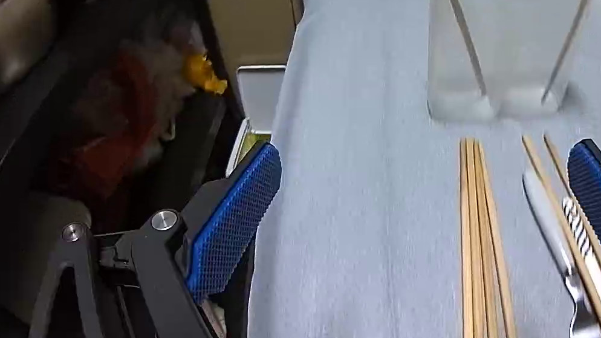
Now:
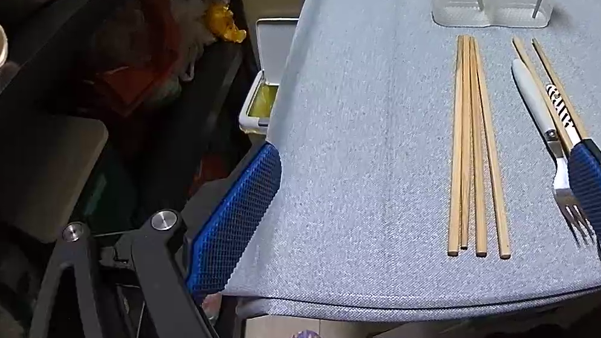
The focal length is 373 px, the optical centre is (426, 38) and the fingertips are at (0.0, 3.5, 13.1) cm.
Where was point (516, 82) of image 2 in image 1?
[529, 201]
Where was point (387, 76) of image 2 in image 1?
[383, 206]
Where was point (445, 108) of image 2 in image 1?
[452, 247]
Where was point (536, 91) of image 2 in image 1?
[551, 211]
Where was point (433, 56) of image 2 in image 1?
[433, 172]
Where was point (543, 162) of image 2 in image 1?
[561, 305]
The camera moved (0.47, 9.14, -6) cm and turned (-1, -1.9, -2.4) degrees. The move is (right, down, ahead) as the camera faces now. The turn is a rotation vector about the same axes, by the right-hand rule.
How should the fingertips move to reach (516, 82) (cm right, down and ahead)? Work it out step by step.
In image 1: (529, 201)
Lens distortion: too large to triangulate
Depth ≈ 33.6 cm
Right of the camera ≈ 8.3 cm
Down from the camera ≈ 4.1 cm
Offset = (right, down, depth) − fingertips = (8.3, 4.1, 33.6) − (0.0, 3.5, 13.1) = (8.3, 0.6, 20.5) cm
Between the fingers? no
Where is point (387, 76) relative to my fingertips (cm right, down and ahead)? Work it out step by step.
In image 1: (383, 206)
Lens distortion: too large to triangulate
Depth ≈ 33.7 cm
Right of the camera = (x − centre x) × depth ÷ focal length = (387 − 426) × 33.7 ÷ 373 = -3.5 cm
Down from the camera = (y − centre y) × depth ÷ focal length = (76 − 38) × 33.7 ÷ 373 = 3.4 cm
Offset = (right, down, depth) − fingertips = (-3.5, 3.4, 33.7) − (0.0, 3.5, 13.1) = (-3.5, -0.1, 20.6) cm
Between the fingers? no
